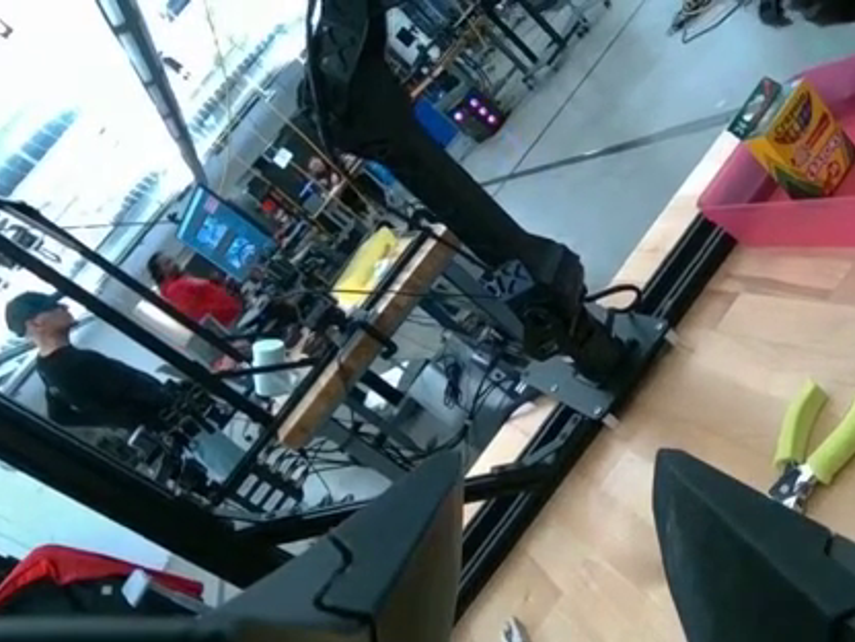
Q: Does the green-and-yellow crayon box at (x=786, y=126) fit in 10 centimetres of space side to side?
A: yes
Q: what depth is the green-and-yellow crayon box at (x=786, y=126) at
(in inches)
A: 23.4 inches
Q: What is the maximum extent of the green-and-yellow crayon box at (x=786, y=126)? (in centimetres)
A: 11.9 centimetres
